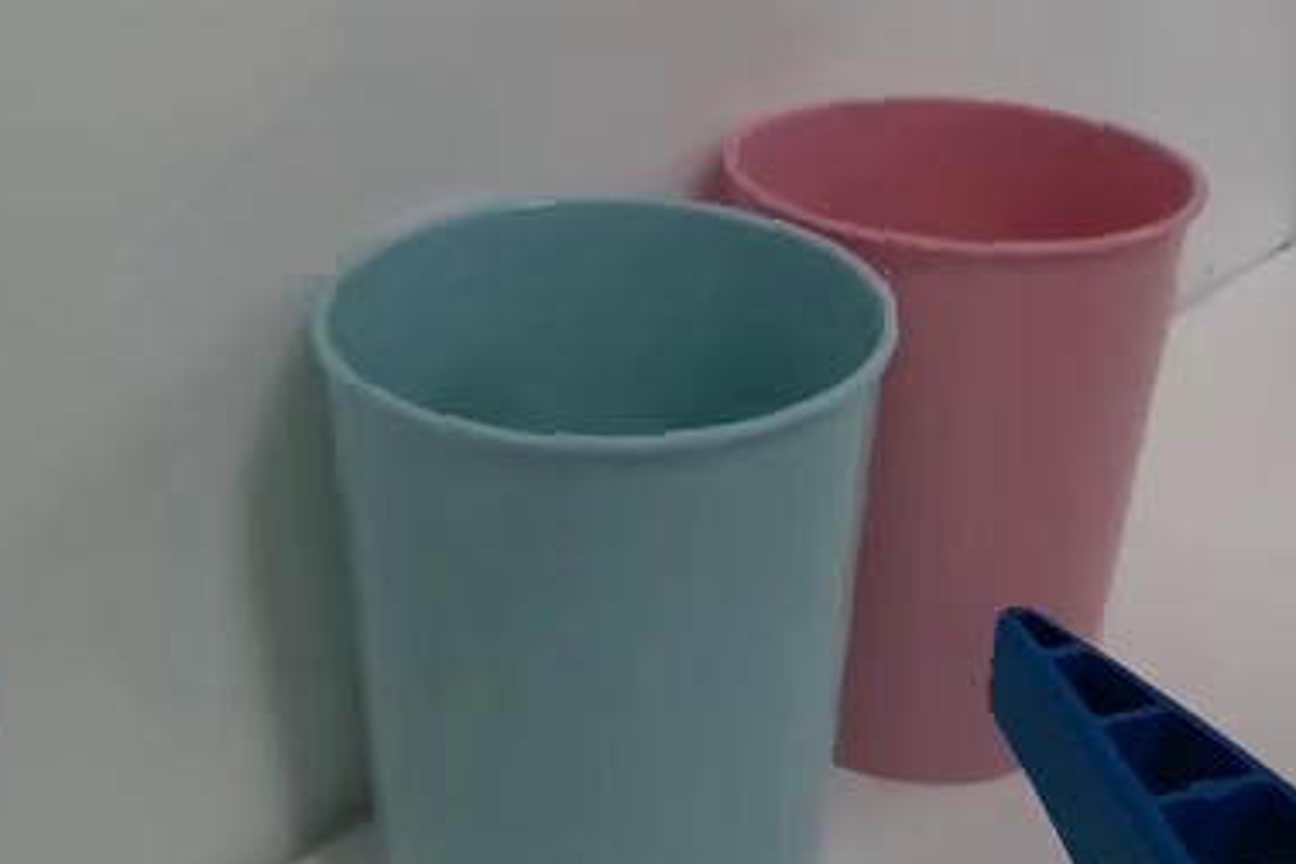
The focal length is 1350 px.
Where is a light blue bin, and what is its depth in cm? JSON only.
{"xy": [601, 536], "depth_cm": 32.7}
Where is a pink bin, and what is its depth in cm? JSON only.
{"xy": [1033, 293], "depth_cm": 42.1}
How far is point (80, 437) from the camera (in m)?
0.39
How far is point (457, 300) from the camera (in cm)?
45.0
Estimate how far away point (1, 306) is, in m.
0.37
